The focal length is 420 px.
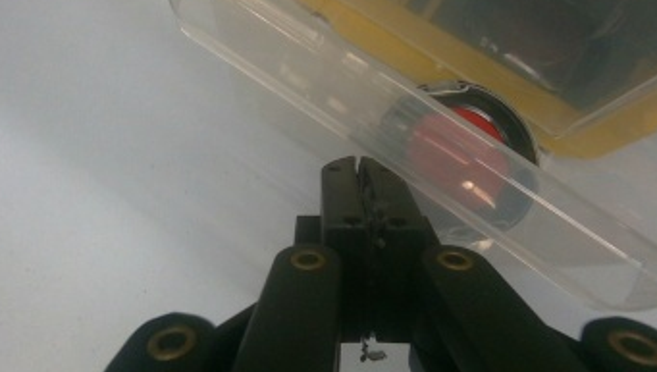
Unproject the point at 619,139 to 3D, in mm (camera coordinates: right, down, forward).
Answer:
(109, -17, 159)

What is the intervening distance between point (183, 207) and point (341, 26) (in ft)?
0.357

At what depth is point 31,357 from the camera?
0.510 feet

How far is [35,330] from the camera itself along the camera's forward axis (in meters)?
0.158

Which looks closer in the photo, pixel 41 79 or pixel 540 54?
pixel 540 54

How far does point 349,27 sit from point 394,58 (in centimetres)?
2.5

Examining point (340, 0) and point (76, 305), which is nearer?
point (76, 305)

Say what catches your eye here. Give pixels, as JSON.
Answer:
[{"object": "red disc", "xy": [457, 147]}]

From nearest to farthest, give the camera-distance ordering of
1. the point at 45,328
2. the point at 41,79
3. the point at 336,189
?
the point at 336,189 < the point at 45,328 < the point at 41,79

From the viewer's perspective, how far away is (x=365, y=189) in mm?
102

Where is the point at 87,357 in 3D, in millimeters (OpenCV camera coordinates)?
(-92, 65, 158)

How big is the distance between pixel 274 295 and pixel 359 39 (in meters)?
0.156

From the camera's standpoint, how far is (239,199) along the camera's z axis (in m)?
0.180

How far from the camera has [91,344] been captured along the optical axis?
159mm

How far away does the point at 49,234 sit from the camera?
6.59 inches

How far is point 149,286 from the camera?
0.167 m

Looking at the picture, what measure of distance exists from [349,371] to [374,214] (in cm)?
10.5

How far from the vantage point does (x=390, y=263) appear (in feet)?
0.261
